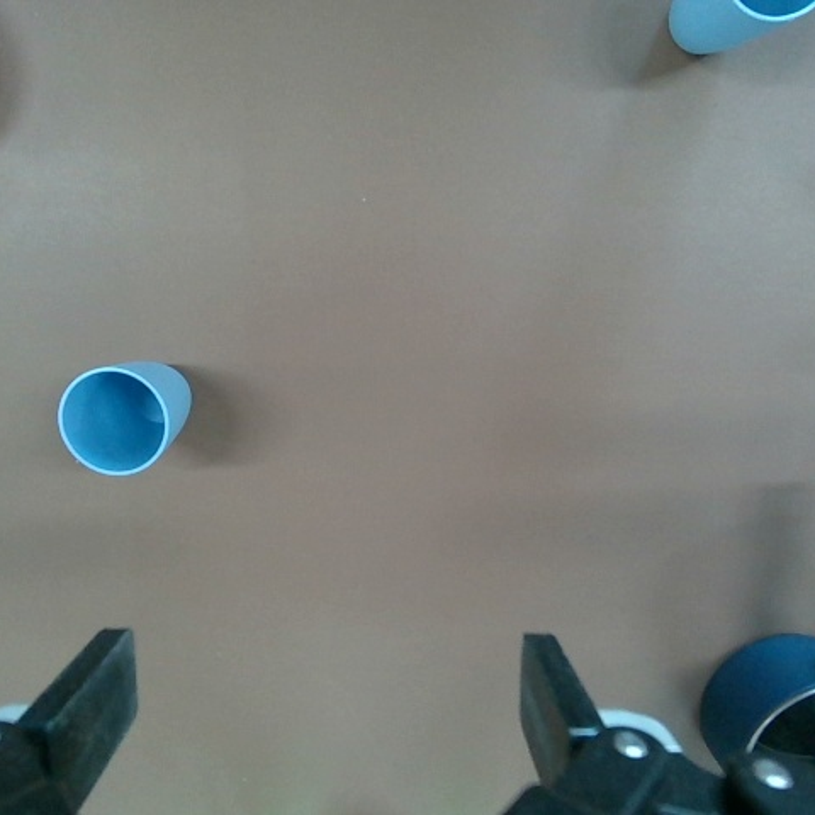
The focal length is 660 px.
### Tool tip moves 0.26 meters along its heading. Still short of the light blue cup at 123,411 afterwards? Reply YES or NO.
YES

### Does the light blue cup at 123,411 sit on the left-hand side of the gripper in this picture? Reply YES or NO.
YES

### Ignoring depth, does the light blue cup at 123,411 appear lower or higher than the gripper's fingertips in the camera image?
higher

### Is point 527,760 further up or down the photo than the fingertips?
down

